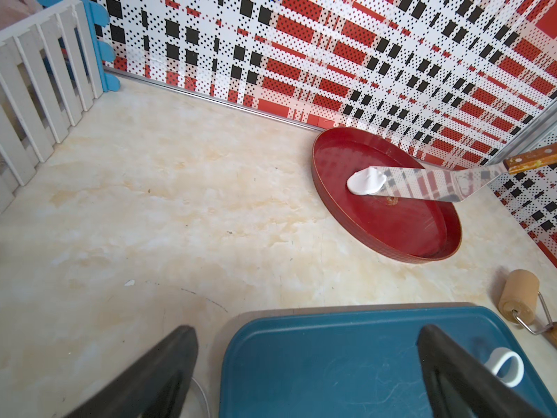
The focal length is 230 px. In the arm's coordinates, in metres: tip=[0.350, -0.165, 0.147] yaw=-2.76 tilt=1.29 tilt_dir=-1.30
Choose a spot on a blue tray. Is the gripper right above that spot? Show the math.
Blue tray: at (329, 364)
Spot straight below the gripper: (242, 398)
Offset right in the image: about 0.074 m
Offset up in the image: about 0.027 m
Image right, in the arm's axes = (cos(yaw), sin(yaw)) = (cos(-2.76), sin(-2.76)) = (-0.928, -0.372)
Image up, in the arm's axes = (-sin(yaw), cos(yaw)) = (0.372, -0.928)
Move = offset right * image right + offset up * image up = 0.074 * (-0.928, -0.372) + 0.027 * (0.372, -0.928) = (-0.059, -0.053) m
Goal = tip + move = (0.350, -0.165) + (-0.059, -0.053) = (0.291, -0.218) m
Distance to move = sqrt((-0.059)^2 + (-0.053)^2) = 0.079 m
Lined up (within 0.02 m)? 0.079 >= 0.02, so no
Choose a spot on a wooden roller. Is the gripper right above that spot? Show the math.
Wooden roller: at (517, 298)
Spot straight below the gripper: (242, 398)
Offset right in the image: about 0.370 m
Offset up in the image: about 0.124 m
Image right, in the arm's axes = (cos(yaw), sin(yaw)) = (cos(-2.76), sin(-2.76)) = (-0.928, -0.372)
Image up, in the arm's axes = (-sin(yaw), cos(yaw)) = (0.372, -0.928)
Move = offset right * image right + offset up * image up = 0.370 * (-0.928, -0.372) + 0.124 * (0.372, -0.928) = (-0.297, -0.253) m
Goal = tip + move = (0.350, -0.165) + (-0.297, -0.253) = (0.053, -0.418) m
Distance to move = sqrt((-0.297)^2 + (-0.253)^2) = 0.390 m
Lined up (within 0.02 m)? 0.390 >= 0.02, so no
